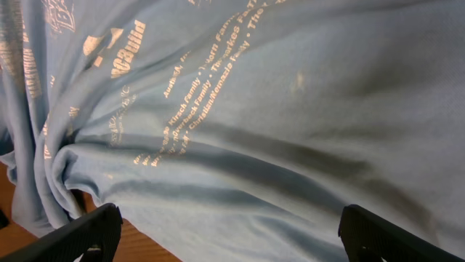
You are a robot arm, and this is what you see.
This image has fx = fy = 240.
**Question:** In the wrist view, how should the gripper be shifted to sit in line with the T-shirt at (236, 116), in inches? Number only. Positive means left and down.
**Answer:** [-0.2, -0.3]

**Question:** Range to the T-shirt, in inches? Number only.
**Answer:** 6.9

